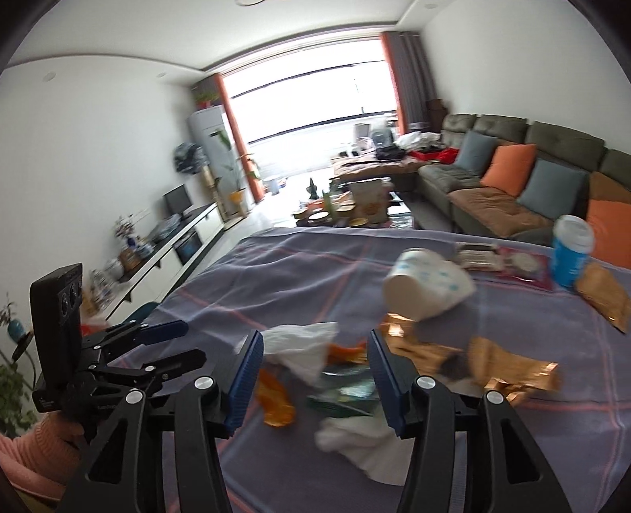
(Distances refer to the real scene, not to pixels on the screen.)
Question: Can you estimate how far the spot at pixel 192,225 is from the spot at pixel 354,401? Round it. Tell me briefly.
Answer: That's roughly 8 ft.

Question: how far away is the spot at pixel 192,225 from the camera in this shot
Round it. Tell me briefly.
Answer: It's 8 ft away.

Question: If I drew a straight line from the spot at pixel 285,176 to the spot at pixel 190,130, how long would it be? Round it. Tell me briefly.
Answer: That's roughly 7 ft.

